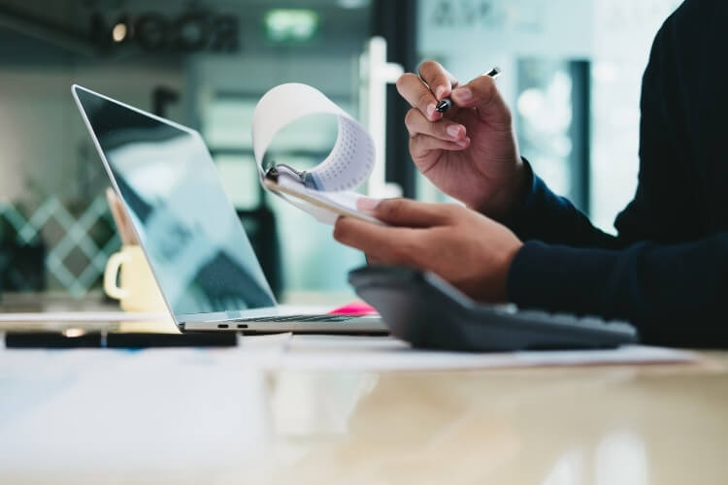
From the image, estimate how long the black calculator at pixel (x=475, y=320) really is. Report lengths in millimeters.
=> roughly 155mm
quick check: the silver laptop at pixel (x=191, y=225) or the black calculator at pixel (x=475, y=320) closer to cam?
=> the black calculator
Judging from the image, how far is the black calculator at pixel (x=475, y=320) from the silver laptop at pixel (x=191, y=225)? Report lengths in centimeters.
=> roughly 46.9cm
